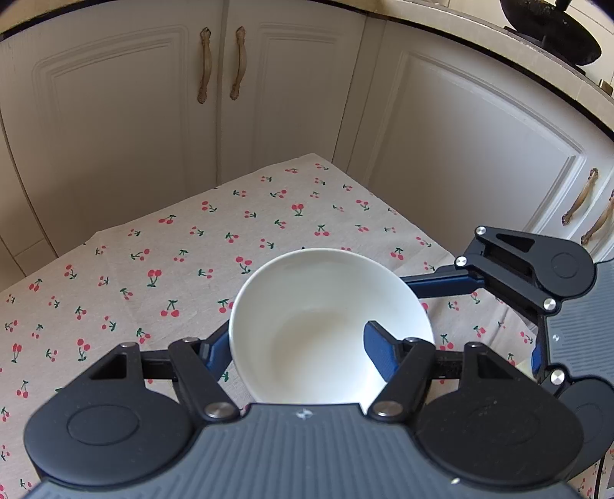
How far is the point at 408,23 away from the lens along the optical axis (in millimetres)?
445

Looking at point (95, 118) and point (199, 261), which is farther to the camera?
point (95, 118)

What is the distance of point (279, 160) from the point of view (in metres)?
0.677

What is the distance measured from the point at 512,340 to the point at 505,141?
0.444 m

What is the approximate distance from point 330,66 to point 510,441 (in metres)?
0.715

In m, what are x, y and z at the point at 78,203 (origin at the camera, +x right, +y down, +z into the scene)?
(-0.392, -0.094, 0.374)

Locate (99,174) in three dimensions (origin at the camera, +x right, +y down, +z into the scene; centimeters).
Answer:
(-34.7, -14.1, 37.7)

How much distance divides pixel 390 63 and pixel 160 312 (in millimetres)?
687

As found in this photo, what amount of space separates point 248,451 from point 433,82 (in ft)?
2.243

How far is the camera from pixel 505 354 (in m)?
0.201

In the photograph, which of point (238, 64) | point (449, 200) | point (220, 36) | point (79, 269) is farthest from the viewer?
point (449, 200)

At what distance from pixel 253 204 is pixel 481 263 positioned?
0.693 ft

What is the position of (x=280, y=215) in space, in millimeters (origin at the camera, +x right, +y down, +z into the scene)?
(-24, -41, 274)

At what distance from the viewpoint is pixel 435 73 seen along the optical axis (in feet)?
1.568

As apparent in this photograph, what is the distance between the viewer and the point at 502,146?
1.485 feet

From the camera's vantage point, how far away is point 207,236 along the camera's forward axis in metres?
0.242

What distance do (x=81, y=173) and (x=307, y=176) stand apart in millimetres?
374

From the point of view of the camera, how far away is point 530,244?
134 millimetres

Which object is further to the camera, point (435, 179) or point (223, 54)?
point (435, 179)

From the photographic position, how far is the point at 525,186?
1.476 feet

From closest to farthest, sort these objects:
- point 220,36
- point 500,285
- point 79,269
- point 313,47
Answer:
point 500,285 < point 79,269 < point 220,36 < point 313,47

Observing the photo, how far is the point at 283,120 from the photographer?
59.3cm
